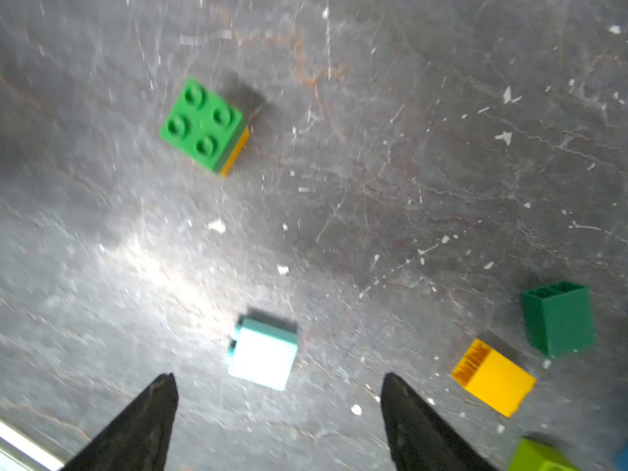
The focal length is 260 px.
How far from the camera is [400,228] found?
18.8cm

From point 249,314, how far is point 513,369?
181mm

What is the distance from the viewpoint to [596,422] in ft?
0.74

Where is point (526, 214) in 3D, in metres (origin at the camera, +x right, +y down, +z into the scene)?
(0.142, -0.014, 0.199)

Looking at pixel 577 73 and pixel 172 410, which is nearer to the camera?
pixel 172 410

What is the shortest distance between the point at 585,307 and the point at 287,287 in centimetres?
19.6

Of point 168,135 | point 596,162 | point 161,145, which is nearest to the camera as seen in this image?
point 168,135

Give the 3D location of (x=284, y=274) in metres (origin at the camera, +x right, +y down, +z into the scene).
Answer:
(-0.022, 0.025, 0.180)

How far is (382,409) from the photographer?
0.328 ft

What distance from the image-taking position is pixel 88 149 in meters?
0.15

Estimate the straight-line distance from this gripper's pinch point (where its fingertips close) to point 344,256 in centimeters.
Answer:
10.2

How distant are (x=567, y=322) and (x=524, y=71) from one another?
154 mm

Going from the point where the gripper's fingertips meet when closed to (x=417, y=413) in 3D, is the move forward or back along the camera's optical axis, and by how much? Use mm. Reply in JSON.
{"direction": "back", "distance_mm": 18}

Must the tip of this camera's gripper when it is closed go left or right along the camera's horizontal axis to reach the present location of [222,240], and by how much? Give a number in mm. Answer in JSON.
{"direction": "left", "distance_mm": 51}

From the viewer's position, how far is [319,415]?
19.6 centimetres

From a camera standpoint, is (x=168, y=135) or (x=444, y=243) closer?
(x=168, y=135)

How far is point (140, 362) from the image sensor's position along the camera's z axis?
17.2 cm

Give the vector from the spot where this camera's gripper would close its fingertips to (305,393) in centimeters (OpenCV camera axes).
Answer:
(0.4, 5.7, 9.8)

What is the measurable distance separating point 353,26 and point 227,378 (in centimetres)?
23.4

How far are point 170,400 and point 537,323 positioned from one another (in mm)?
230

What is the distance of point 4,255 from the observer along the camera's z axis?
0.497ft

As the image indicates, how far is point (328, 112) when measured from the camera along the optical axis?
17.2 centimetres

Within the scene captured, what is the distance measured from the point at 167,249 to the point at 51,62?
12.8 centimetres

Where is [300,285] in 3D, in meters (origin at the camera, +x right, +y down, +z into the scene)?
(-0.011, 0.032, 0.182)

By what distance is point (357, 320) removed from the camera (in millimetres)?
191

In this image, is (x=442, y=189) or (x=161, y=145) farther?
(x=442, y=189)

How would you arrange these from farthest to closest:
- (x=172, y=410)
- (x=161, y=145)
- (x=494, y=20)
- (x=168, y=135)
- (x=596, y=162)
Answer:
(x=596, y=162) > (x=494, y=20) > (x=161, y=145) > (x=168, y=135) > (x=172, y=410)
